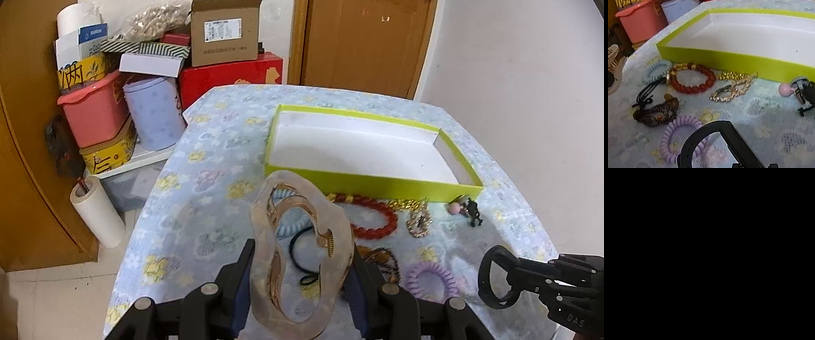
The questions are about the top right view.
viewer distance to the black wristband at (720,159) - 6.4 in.
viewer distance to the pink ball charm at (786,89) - 7.6 in.
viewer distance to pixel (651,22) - 36.5 in.
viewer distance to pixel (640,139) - 8.3 in.
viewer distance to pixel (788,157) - 5.6 in.
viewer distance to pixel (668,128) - 7.9 in.
